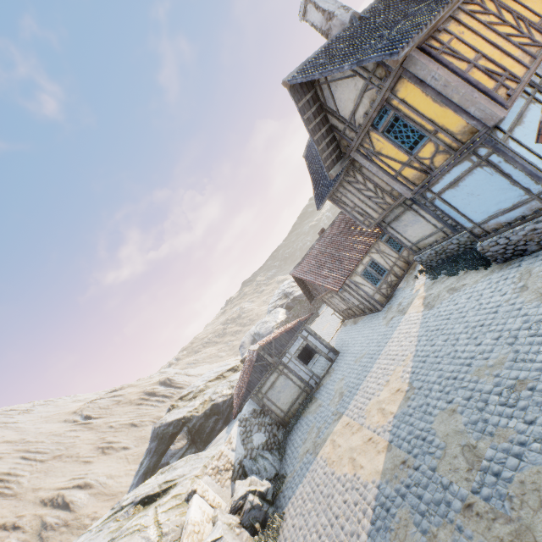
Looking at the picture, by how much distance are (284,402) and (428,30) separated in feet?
58.6

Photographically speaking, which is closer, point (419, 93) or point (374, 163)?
point (419, 93)

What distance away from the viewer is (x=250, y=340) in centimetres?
4169

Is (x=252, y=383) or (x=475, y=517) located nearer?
(x=475, y=517)

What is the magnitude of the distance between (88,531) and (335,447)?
15359 millimetres

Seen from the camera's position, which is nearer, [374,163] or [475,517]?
[475,517]

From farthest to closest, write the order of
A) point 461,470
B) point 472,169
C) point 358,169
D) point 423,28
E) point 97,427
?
point 97,427 → point 358,169 → point 472,169 → point 423,28 → point 461,470

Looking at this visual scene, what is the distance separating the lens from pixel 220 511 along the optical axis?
11.2m

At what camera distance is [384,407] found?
32.7ft

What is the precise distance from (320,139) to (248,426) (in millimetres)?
15169

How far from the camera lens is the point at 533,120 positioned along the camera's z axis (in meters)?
7.99

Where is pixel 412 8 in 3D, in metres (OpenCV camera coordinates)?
(4.61, -8.54, 8.80)

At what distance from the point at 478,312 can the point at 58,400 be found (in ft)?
302

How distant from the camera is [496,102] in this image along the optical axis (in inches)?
282

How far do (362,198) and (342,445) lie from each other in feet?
36.7

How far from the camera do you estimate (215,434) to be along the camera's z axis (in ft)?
83.4

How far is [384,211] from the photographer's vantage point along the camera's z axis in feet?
44.4

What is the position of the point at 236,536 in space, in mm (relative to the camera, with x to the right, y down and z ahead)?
(-1290, 9988, 10195)

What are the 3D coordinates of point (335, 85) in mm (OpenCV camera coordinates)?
(2224, -6353, 9305)

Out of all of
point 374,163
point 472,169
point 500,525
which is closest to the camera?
point 500,525

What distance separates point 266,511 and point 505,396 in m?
10.3

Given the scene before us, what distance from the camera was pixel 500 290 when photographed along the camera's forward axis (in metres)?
9.00

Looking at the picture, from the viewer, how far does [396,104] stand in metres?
8.52
